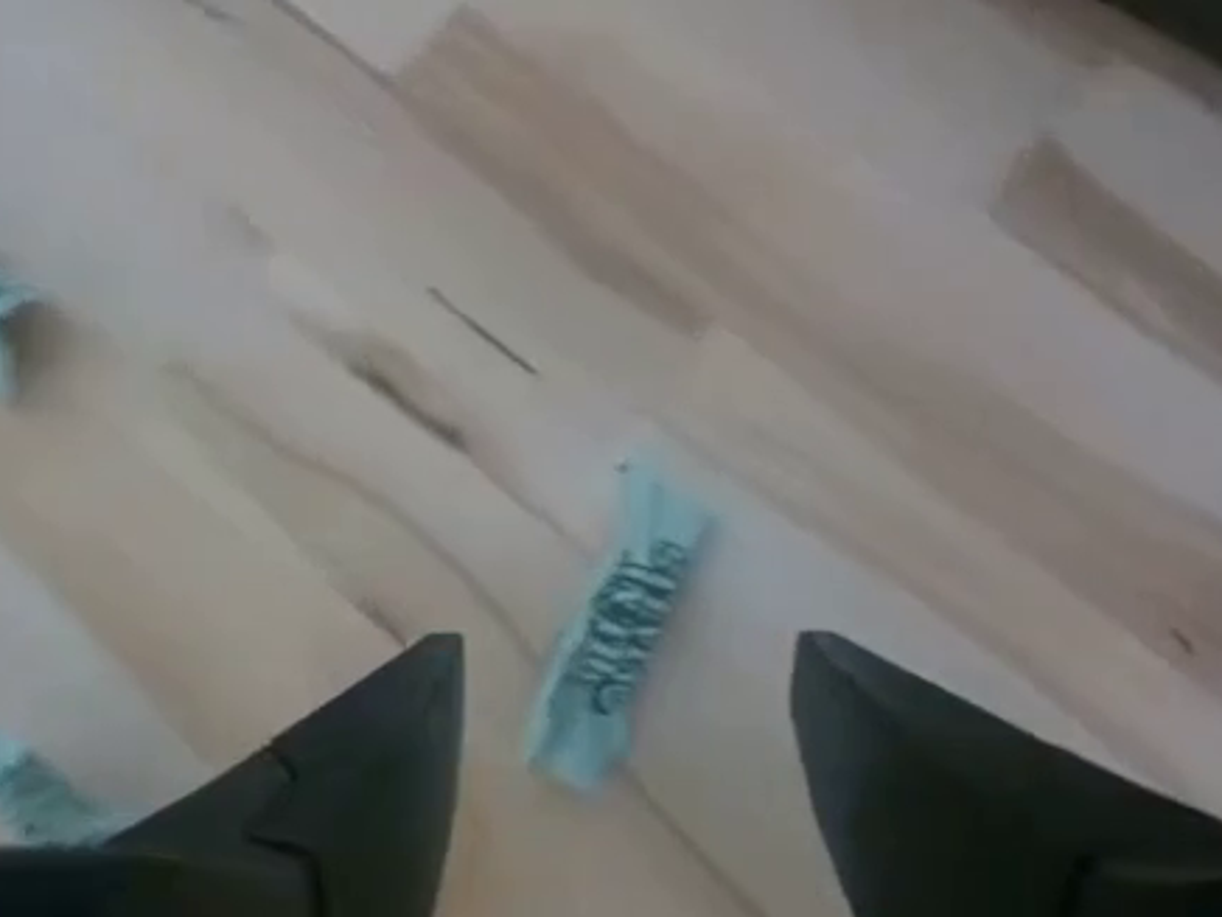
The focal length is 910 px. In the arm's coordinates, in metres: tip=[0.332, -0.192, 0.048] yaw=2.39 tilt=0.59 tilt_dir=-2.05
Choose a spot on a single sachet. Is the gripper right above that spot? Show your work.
Single sachet: pixel (615, 629)
Where the gripper would land: (663, 679)
Gap right in the image ≈ -0.008 m
Gap up in the image ≈ 0.009 m
Image right, in the arm's axes = (cos(yaw), sin(yaw)) = (cos(2.39), sin(2.39)) = (-0.731, 0.683)
Image up, in the arm's axes = (-sin(yaw), cos(yaw)) = (-0.683, -0.731)
Move = gap right × image right + gap up × image up = -0.008 × (-0.731, 0.683) + 0.009 × (-0.683, -0.731) = (0.000, -0.012) m
Goal = tip + move = (0.332, -0.192) + (0.000, -0.012) = (0.332, -0.204) m
Length of the move = √(0.000² + (-0.012)²) = 0.012 m
Lined up (within 0.02 m)? 0.012 < 0.02, so yes
